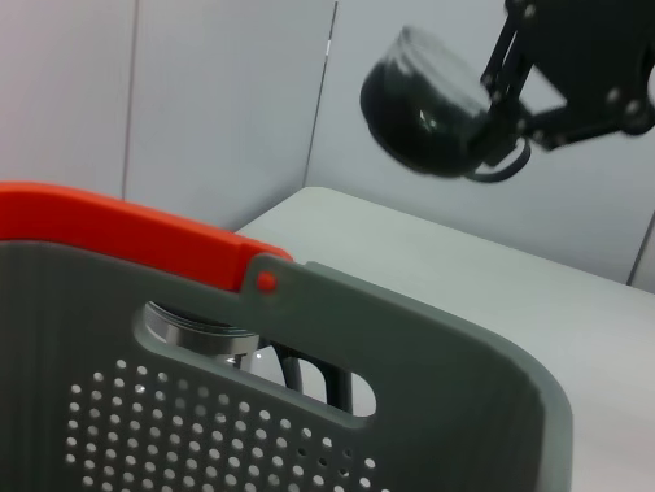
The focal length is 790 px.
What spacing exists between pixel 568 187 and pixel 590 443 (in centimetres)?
35.1

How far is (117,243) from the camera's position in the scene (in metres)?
0.343

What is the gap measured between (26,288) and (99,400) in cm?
6.3

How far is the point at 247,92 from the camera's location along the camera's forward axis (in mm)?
723

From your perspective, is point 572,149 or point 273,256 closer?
point 273,256

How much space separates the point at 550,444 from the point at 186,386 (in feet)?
0.569

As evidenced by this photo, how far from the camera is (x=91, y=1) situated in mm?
470

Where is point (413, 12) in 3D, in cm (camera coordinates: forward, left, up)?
(83.9, -9.1, 24.9)

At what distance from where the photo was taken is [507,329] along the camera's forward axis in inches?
27.88

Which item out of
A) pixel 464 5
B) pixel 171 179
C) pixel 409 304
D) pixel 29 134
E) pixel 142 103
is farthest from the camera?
pixel 464 5

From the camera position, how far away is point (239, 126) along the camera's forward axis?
73.2 centimetres

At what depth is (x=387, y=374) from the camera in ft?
1.048

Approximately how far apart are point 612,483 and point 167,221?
37.5cm

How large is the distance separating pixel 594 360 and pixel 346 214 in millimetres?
312

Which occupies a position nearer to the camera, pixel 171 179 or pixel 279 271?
pixel 279 271

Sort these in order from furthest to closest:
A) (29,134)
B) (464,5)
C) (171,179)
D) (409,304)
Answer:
(464,5), (171,179), (29,134), (409,304)

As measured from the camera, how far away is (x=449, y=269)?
0.798 meters

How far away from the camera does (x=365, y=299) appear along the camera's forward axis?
31.4 centimetres

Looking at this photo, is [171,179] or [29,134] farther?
[171,179]

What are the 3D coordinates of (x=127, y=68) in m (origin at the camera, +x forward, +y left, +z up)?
(0.530, 0.133, 0.119)

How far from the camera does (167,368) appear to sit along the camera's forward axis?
1.175ft

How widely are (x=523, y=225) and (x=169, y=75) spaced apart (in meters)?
0.465

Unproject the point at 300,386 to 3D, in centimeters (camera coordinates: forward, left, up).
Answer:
(46.7, 1.6, -8.3)
